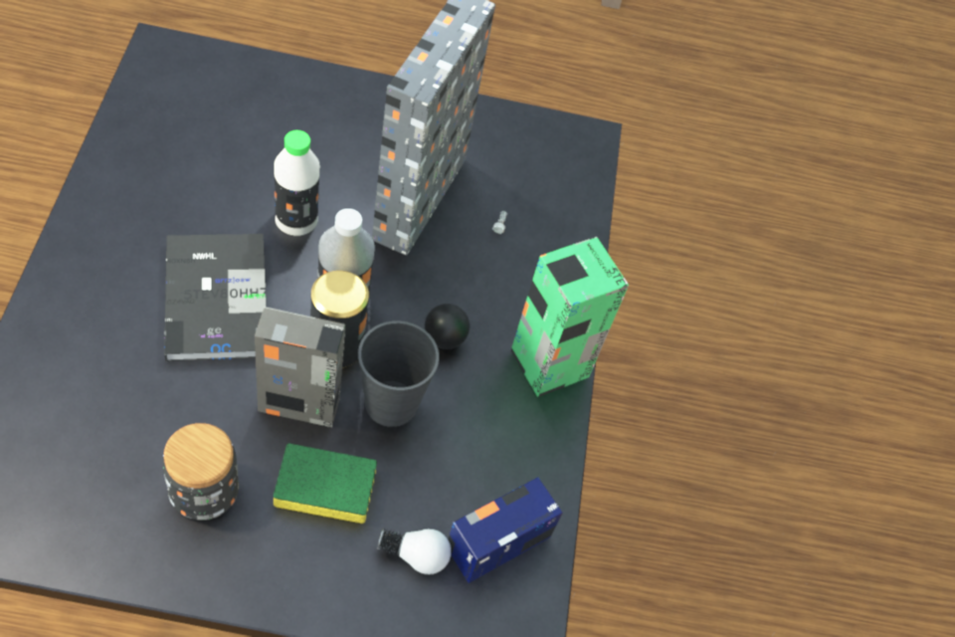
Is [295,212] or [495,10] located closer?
[295,212]

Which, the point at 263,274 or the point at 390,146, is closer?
the point at 390,146

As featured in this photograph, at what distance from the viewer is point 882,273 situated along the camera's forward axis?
262.8cm

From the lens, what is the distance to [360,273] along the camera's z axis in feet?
4.48

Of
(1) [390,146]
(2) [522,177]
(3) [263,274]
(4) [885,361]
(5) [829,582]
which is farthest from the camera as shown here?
(4) [885,361]

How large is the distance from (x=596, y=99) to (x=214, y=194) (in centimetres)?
147.2

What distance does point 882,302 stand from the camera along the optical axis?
101.64 inches

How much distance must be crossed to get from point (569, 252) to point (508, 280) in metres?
0.23

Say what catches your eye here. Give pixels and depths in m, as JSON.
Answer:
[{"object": "bulb", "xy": [419, 548], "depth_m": 1.253}, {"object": "jar", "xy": [201, 471], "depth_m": 1.213}]

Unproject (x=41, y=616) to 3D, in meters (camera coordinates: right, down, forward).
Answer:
(-0.740, 0.506, 1.957)

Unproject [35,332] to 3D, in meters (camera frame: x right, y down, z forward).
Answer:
(-0.530, 0.017, 1.382)

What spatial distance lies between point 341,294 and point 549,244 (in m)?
0.35

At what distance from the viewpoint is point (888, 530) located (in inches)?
89.32

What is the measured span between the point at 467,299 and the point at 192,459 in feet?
1.43

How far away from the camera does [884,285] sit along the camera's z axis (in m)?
2.61

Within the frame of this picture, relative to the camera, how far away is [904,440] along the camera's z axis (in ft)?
7.84

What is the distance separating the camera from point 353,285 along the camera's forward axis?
4.380 feet

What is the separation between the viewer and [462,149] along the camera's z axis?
1568mm
